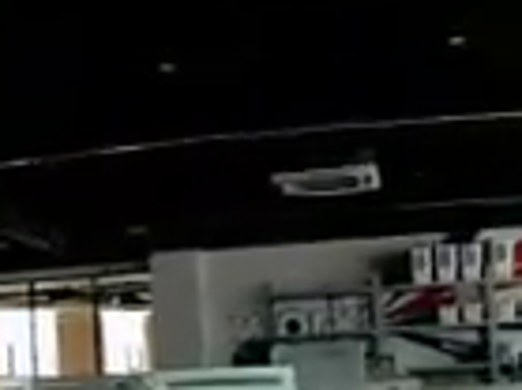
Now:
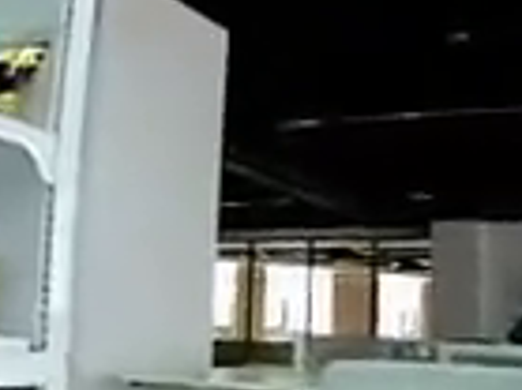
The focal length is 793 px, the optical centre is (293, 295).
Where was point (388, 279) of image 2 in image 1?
[111, 315]
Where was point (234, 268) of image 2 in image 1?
out of view
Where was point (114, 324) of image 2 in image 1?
out of view
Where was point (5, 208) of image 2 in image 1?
out of view
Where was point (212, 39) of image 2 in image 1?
out of view
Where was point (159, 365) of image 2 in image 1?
out of view
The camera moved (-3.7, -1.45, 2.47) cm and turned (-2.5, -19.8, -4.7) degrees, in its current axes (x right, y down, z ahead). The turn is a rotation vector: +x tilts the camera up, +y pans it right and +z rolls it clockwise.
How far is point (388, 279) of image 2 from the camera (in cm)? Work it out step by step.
Same point in image 1: (111, 315)
Lens distortion: small
With the camera's turn undone = (111, 315) rotated by (2.5, 19.8, 4.7) degrees = (389, 277)
Disparity in y = 277 - 279 = -2 px, too small to triangulate
Depth by eye: about 544.3 cm
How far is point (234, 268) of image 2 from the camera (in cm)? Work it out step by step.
Same point in image 1: out of view, so can't triangulate
Depth by eye: about 543.0 cm
